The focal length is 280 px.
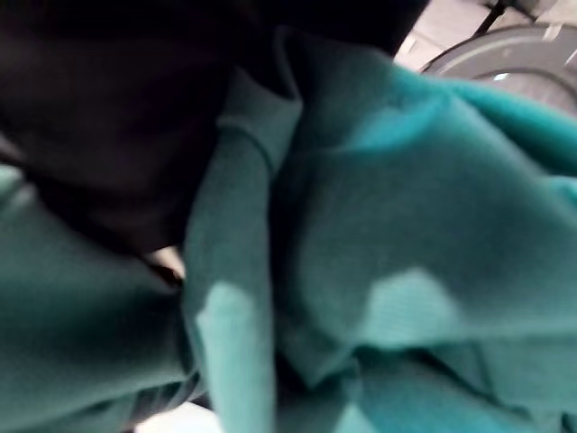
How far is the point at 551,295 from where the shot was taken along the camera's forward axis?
0.199 ft

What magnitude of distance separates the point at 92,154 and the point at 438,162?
0.081 m

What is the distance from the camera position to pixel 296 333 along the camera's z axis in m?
0.072

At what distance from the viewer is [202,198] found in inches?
2.49

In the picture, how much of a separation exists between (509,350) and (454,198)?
4.0cm

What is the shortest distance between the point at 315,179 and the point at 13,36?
0.062 meters

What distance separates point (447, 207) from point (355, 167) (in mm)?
25

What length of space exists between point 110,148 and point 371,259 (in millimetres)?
65

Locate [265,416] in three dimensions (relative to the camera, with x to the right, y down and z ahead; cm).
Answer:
(-0.4, 4.2, 6.4)

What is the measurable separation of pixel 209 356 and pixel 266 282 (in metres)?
0.021

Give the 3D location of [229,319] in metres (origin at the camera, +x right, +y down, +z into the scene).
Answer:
(-0.011, 0.019, 0.060)

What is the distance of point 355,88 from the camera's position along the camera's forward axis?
0.238ft

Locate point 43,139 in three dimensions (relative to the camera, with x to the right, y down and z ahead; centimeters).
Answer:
(-4.9, -1.9, 5.8)

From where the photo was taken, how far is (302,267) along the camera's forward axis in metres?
0.069

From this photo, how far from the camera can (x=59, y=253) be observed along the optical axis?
0.060 metres

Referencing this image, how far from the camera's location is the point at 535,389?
0.068m

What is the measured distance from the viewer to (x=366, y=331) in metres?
0.068

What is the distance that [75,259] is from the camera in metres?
0.062
